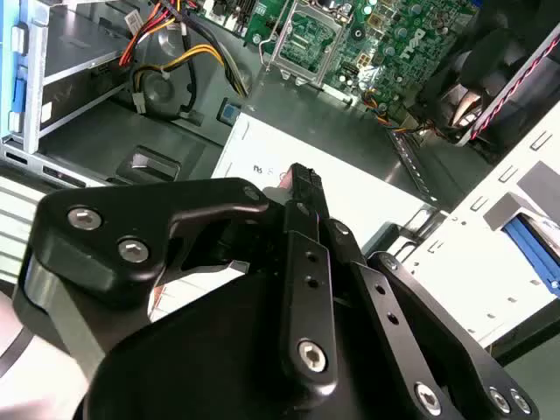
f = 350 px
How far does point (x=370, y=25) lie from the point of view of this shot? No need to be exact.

Depth: 29cm.

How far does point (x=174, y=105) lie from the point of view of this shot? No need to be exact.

Depth: 35cm.

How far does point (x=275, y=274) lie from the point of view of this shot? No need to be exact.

Depth: 9cm.

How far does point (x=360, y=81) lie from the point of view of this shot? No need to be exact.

Depth: 31cm.

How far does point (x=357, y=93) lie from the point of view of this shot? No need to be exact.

Depth: 32cm.

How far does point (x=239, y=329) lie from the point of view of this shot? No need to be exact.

Depth: 7cm.

